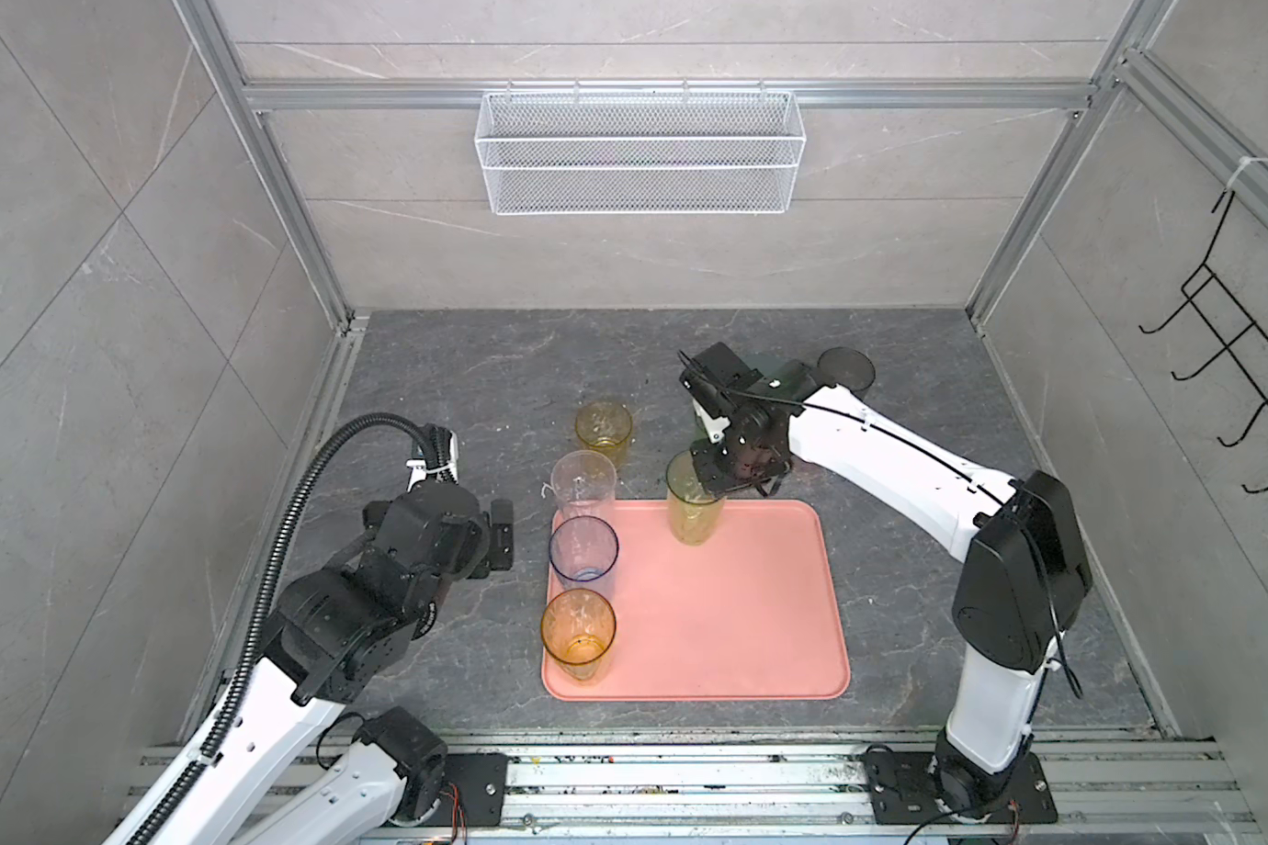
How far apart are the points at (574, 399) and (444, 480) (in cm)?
56.7
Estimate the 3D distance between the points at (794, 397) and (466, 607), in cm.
54.4
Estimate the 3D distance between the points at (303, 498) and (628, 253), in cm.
79.1
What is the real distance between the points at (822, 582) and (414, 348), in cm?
77.0
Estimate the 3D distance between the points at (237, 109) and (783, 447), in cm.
87.1
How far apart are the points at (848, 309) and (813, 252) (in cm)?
13.3
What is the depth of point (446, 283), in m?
1.224
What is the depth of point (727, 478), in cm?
77.6
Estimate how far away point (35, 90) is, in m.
0.636
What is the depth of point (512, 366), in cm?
115.7
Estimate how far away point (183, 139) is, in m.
0.845
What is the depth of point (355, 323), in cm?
125.3
